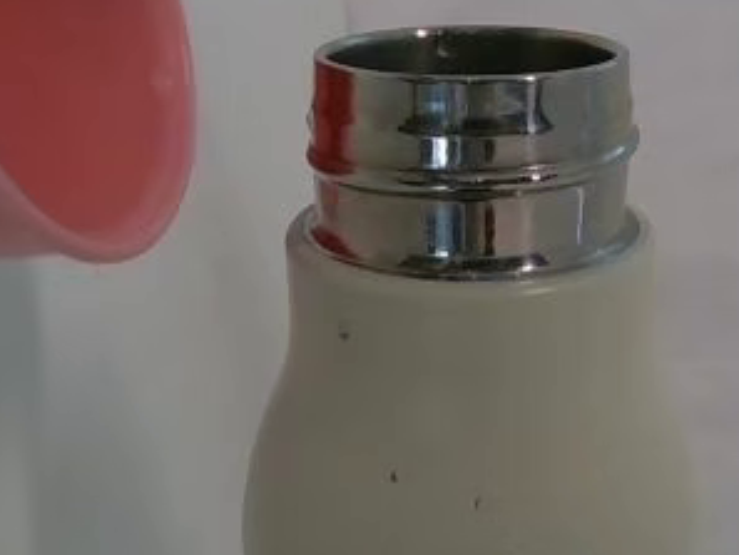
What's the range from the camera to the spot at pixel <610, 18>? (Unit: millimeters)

About 517 mm

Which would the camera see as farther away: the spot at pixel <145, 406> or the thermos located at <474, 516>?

The spot at pixel <145, 406>

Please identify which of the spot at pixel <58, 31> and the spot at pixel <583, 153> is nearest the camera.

The spot at pixel <583, 153>

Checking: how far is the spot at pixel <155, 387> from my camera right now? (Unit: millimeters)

About 302 mm

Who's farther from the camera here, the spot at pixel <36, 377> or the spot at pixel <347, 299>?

The spot at pixel <36, 377>

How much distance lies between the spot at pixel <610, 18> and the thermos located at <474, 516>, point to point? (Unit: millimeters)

About 447 mm

